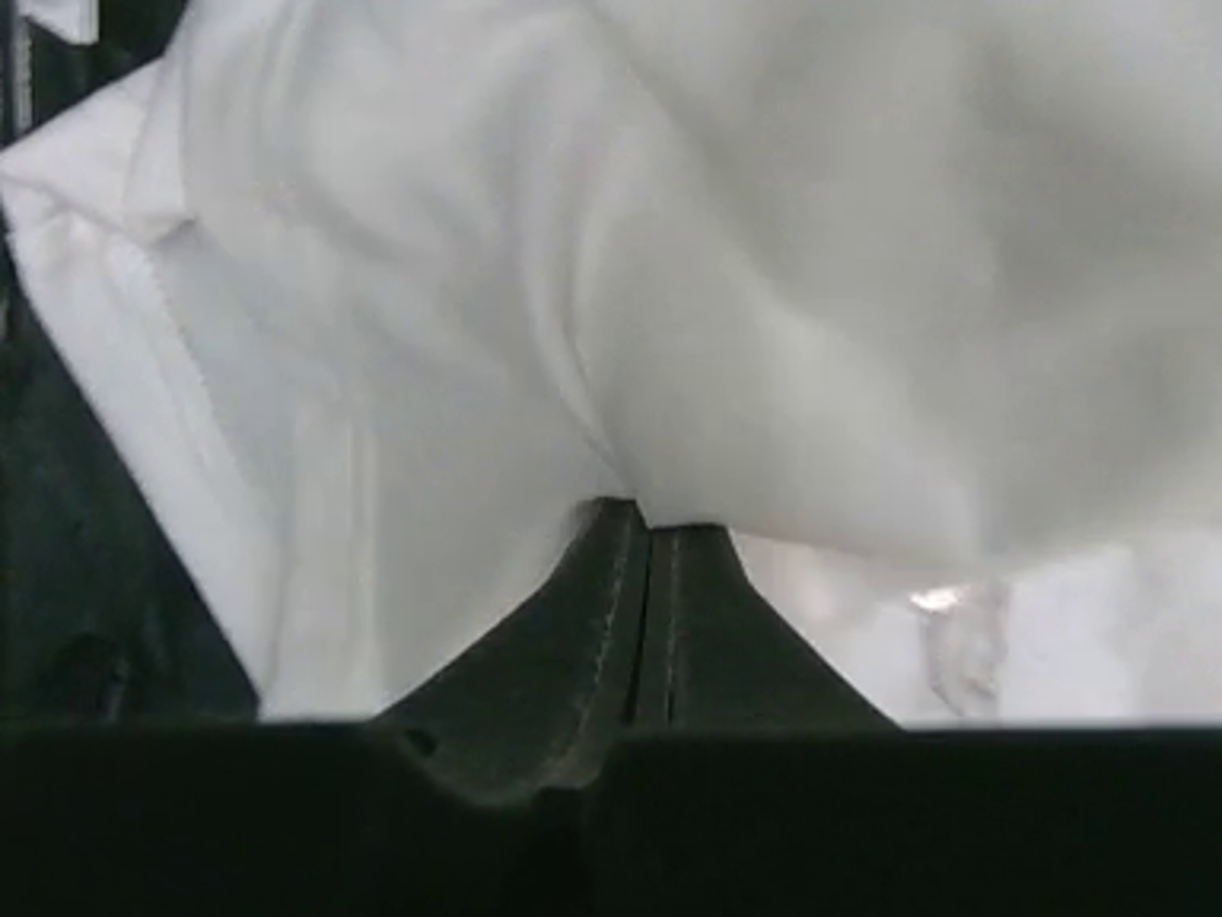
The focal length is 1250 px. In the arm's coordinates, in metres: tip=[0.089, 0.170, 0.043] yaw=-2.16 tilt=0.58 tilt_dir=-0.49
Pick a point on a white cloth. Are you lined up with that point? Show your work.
White cloth: at (991, 71)
Where the gripper would land: (685, 407)
Gap right in the image ~ 0.034 m
Gap up in the image ~ 0.052 m
Image right, in the arm's axes = (cos(yaw), sin(yaw)) = (cos(-2.16), sin(-2.16)) = (-0.556, -0.831)
Image up, in the arm's axes = (-sin(yaw), cos(yaw)) = (0.831, -0.556)
Move = gap right * image right + gap up * image up = 0.034 * (-0.556, -0.831) + 0.052 * (0.831, -0.556) = (0.024, -0.057) m
New position = tip + move = (0.089, 0.170) + (0.024, -0.057) = (0.113, 0.113) m
Distance to move = sqrt(0.024**2 + (-0.057)**2) = 0.062 m
Lined up (within 0.02 m)? 0.062 >= 0.02, so no
